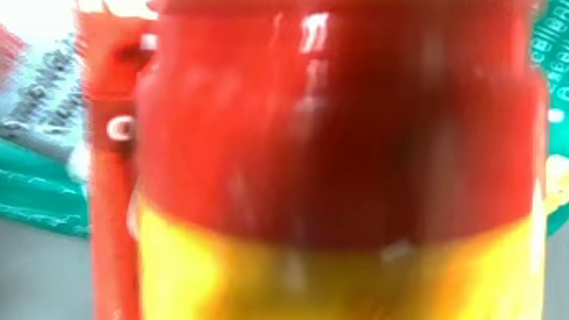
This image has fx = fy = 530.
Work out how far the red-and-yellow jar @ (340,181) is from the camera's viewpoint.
60 mm
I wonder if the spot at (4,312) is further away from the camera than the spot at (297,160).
Yes
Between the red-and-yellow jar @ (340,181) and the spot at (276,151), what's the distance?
8 mm
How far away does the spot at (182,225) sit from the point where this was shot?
67 mm
